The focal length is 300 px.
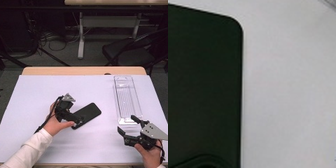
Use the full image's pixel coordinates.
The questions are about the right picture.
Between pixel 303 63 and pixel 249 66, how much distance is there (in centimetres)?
4.0

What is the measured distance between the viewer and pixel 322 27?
25.2 centimetres

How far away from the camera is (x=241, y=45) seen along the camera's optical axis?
0.202 metres

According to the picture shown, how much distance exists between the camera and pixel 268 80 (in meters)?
0.208

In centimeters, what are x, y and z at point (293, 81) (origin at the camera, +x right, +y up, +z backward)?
(2.6, 0.1, -21.5)

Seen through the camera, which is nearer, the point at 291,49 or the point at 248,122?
the point at 248,122

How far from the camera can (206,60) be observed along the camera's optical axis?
18.5 cm

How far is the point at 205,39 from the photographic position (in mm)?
192

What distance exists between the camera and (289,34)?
236 mm

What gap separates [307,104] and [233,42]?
0.203 feet

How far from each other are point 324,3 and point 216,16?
100mm

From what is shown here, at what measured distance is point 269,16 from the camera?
9.39 inches

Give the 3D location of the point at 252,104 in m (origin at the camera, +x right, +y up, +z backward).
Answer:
(0.000, -0.013, -0.194)

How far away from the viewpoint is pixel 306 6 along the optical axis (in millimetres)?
258

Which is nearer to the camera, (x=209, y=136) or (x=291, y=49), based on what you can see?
(x=209, y=136)

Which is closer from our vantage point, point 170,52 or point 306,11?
point 170,52

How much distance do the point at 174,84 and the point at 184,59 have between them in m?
0.019
